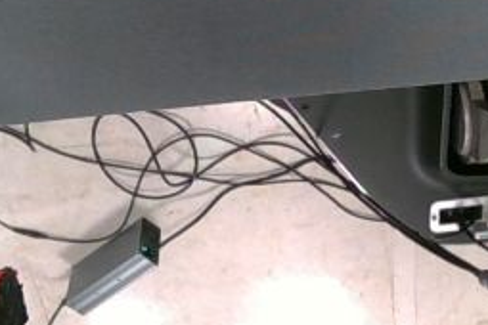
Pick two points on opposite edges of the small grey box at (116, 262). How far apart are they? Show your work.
True size ≈ 22.1 cm
Edge pixels: (66, 296), (160, 234)
Apparent size = √((160 - 66)² + (296 - 234)²) = 113 px
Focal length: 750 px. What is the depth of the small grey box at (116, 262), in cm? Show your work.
Depth = focal length × true size / apparent size = 750 × 22.1 / 113 = 146.7 cm
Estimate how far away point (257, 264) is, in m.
1.562
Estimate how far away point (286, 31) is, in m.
0.219
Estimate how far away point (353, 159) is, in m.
0.978
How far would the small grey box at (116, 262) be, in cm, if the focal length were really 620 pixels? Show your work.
Depth = focal length × true size / apparent size = 620 × 22.1 / 113 = 121.3 cm
